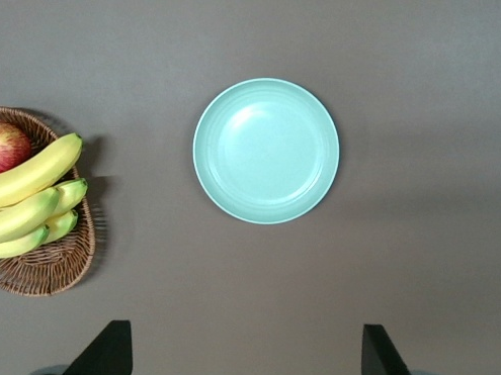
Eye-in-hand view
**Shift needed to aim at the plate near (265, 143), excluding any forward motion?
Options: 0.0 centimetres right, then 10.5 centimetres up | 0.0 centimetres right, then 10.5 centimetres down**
0.0 centimetres right, then 10.5 centimetres up

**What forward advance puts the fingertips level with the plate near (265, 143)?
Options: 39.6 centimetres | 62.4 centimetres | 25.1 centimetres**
39.6 centimetres

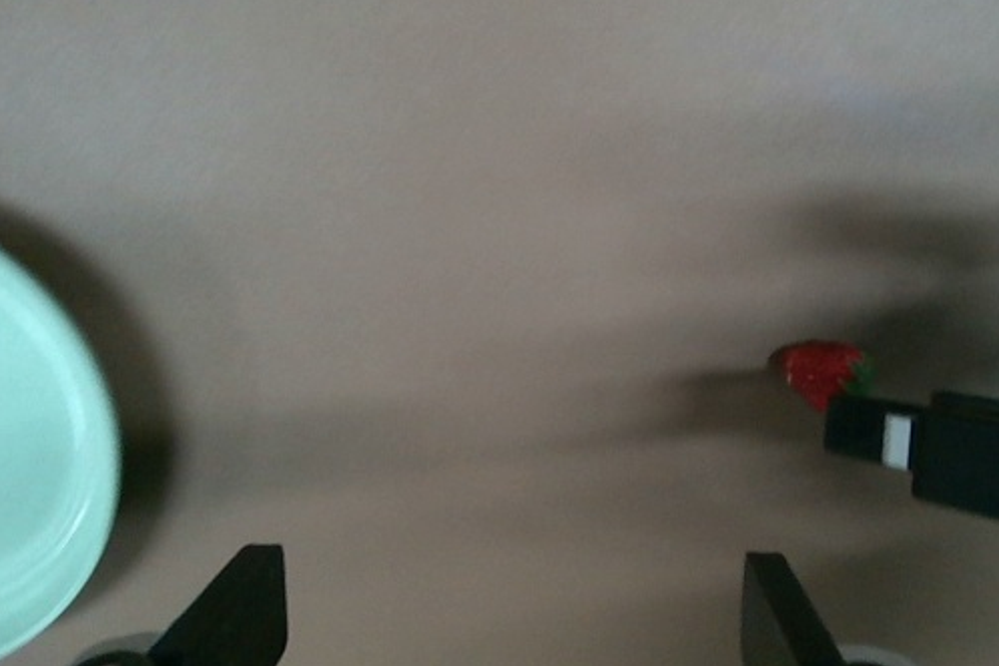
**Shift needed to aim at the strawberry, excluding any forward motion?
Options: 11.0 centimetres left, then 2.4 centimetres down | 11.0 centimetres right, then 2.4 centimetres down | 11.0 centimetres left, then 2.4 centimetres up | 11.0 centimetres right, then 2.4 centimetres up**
11.0 centimetres right, then 2.4 centimetres up

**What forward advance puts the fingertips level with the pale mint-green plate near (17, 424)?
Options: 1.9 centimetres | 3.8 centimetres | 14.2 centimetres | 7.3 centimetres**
14.2 centimetres

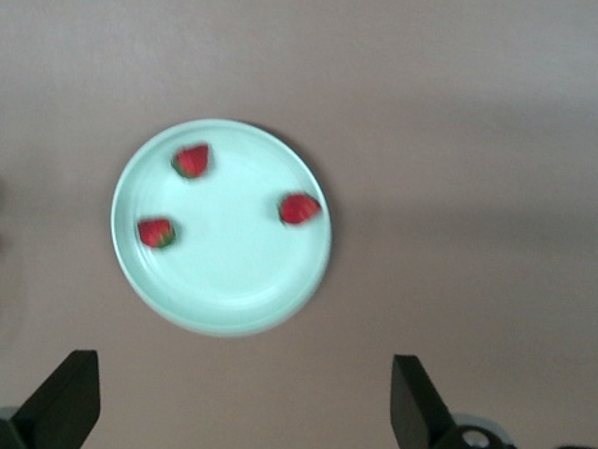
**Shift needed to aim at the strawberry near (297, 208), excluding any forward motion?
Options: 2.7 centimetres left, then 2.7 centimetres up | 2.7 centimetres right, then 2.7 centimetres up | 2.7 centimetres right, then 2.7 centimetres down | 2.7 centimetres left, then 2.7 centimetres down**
2.7 centimetres right, then 2.7 centimetres up

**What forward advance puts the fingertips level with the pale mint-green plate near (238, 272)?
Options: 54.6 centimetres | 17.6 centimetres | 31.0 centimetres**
31.0 centimetres

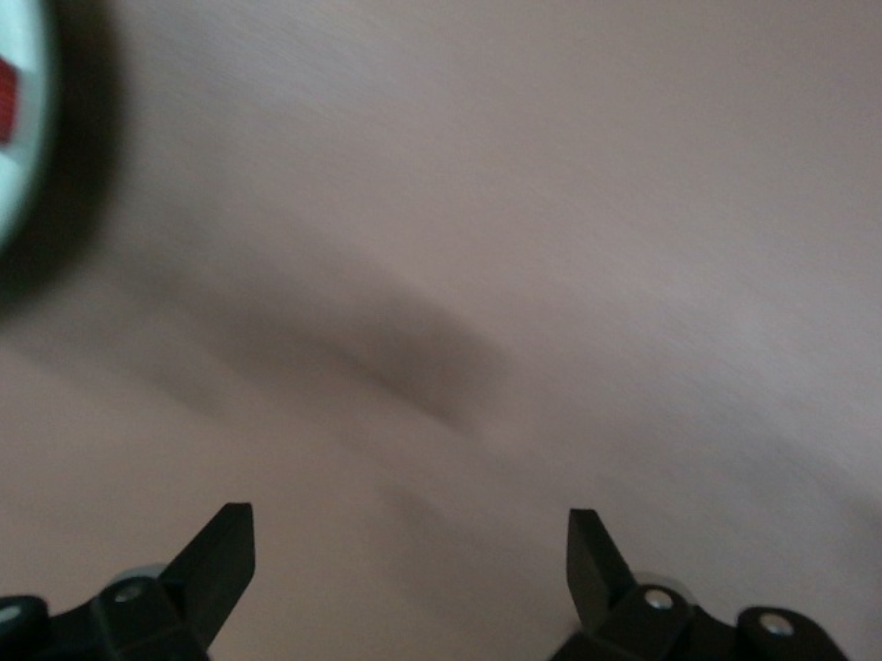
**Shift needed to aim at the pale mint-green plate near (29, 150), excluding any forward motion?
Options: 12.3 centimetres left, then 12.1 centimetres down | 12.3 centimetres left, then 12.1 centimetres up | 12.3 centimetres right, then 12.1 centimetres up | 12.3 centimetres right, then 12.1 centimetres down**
12.3 centimetres left, then 12.1 centimetres up

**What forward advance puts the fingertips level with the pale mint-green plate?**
1.7 centimetres

